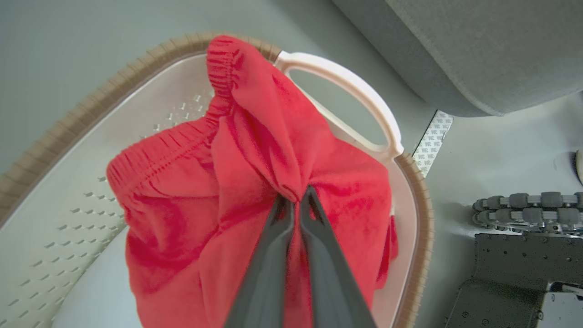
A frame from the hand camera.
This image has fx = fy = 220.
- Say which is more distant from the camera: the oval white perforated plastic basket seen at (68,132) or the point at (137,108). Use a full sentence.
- When the oval white perforated plastic basket seen at (68,132) and the point at (137,108) are compared by camera distance, the farther is the point at (137,108).
